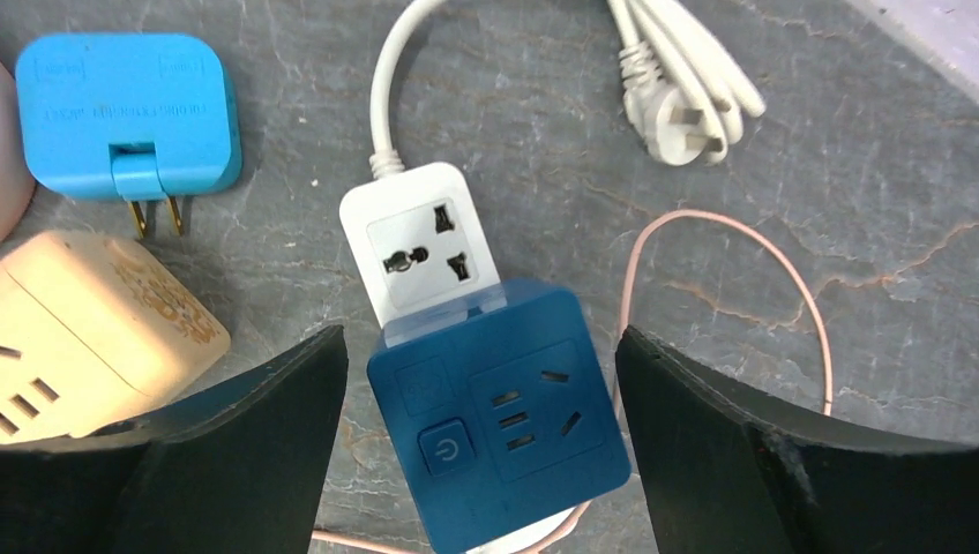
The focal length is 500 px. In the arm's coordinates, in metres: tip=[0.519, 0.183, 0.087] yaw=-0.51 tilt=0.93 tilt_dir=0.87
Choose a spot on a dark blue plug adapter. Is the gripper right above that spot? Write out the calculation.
Dark blue plug adapter: pixel (484, 369)
Spot straight below the gripper: (481, 334)
Gap right in the image ≈ -0.004 m
Gap up in the image ≈ -0.008 m
Image right, in the arm's axes = (cos(yaw), sin(yaw)) = (cos(-0.51), sin(-0.51)) = (0.873, -0.488)
Image up, in the arm's axes = (-sin(yaw), cos(yaw)) = (0.488, 0.873)
Move = gap right × image right + gap up × image up = -0.004 × (0.873, -0.488) + (-0.008) × (0.488, 0.873) = (-0.007, -0.005) m
Target = tip + move = (0.519, 0.183) + (-0.007, -0.005) = (0.512, 0.178) m
Length of the move = √((-0.007)² + (-0.005)²) = 0.009 m
Lined up (within 0.02 m)? 0.009 < 0.02, so yes
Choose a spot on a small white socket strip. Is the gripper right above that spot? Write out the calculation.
Small white socket strip: pixel (409, 218)
Spot straight below the gripper: (481, 334)
Gap right in the image ≈ -0.018 m
Gap up in the image ≈ 0.039 m
Image right, in the arm's axes = (cos(yaw), sin(yaw)) = (cos(-0.51), sin(-0.51)) = (0.873, -0.488)
Image up, in the arm's axes = (-sin(yaw), cos(yaw)) = (0.488, 0.873)
Move = gap right × image right + gap up × image up = -0.018 × (0.873, -0.488) + 0.039 × (0.488, 0.873) = (0.003, 0.043) m
Target = tip + move = (0.519, 0.183) + (0.003, 0.043) = (0.522, 0.226) m
Length of the move = √(0.003² + 0.043²) = 0.043 m
Lined up (within 0.02 m)? 0.043 ≥ 0.02, so no
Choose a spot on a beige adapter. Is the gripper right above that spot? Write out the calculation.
Beige adapter: pixel (110, 337)
Spot straight below the gripper: (481, 334)
Gap right in the image ≈ -0.104 m
Gap up in the image ≈ 0.000 m
Image right, in the arm's axes = (cos(yaw), sin(yaw)) = (cos(-0.51), sin(-0.51)) = (0.873, -0.488)
Image up, in the arm's axes = (-sin(yaw), cos(yaw)) = (0.488, 0.873)
Move = gap right × image right + gap up × image up = -0.104 × (0.873, -0.488) + 0.000 × (0.488, 0.873) = (-0.091, 0.051) m
Target = tip + move = (0.519, 0.183) + (-0.091, 0.051) = (0.428, 0.234) m
Length of the move = √((-0.091)² + 0.051²) = 0.104 m
Lined up (within 0.02 m)? 0.104 ≥ 0.02, so no
